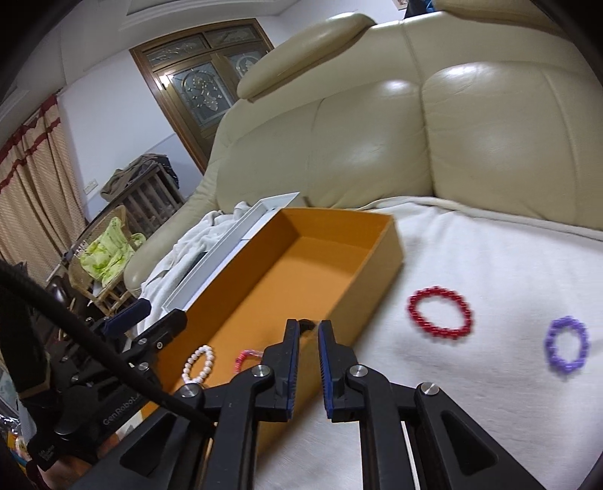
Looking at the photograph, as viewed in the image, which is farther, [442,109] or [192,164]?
[192,164]

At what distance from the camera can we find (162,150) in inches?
78.54

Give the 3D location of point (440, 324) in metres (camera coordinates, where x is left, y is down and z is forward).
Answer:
(-0.122, 0.053, 0.179)

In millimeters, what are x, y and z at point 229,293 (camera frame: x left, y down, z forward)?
(112, 40, 327)

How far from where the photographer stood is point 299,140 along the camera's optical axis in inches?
18.17

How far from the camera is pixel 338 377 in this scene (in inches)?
2.90

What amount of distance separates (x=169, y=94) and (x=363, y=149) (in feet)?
9.610

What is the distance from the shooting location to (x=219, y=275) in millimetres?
312

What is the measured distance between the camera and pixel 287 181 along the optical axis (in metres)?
0.490

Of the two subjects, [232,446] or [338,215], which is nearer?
[232,446]

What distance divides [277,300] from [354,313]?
13.1 centimetres

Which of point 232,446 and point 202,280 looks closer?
point 232,446

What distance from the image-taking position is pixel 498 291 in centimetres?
16.6

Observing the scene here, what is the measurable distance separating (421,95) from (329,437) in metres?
0.508

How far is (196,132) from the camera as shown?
2247mm

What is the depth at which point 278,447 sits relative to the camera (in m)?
0.164

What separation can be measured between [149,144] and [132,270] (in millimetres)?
2103
